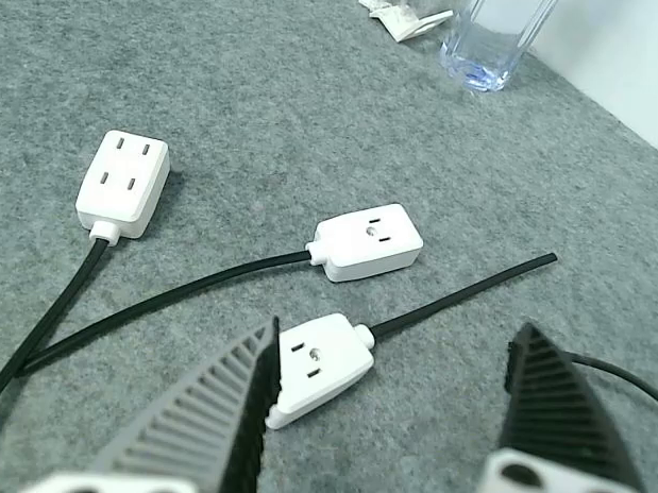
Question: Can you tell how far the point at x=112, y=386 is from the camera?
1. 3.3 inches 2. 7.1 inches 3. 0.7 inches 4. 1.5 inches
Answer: 2.

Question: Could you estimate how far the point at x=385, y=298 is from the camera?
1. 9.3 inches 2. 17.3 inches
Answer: 1.

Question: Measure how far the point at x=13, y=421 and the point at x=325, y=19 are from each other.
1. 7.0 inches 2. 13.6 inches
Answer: 2.

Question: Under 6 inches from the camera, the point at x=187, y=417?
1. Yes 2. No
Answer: 1.

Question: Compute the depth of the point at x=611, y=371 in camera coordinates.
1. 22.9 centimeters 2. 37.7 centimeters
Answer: 1.

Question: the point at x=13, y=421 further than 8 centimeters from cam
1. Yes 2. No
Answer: 1.

